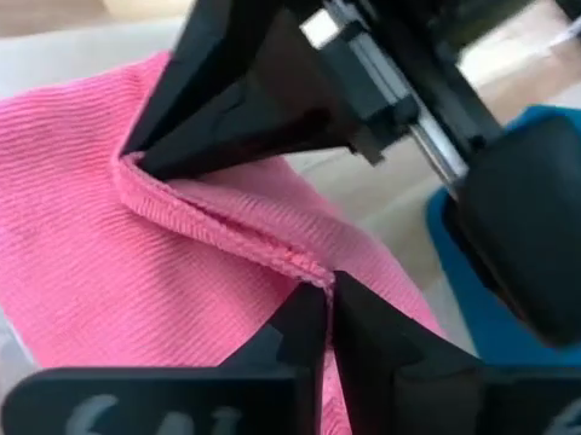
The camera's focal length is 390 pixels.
Prompt: What's the distance from my viewpoint to the point at (x=26, y=266)?
Response: 0.115 m

Prompt: is the point at (x=203, y=226) behind the point at (x=62, y=27) depth-wise
Yes or no?
Response: no

Prompt: Give the depth of the point at (x=339, y=337) relative to the camera.
Response: 0.089 m

Prompt: Please tell me whether the point at (x=344, y=306) or the point at (x=249, y=226) is farther from the camera.
Response: the point at (x=249, y=226)

Prompt: camera to the point at (x=539, y=90) distance pls
Response: 0.327 m

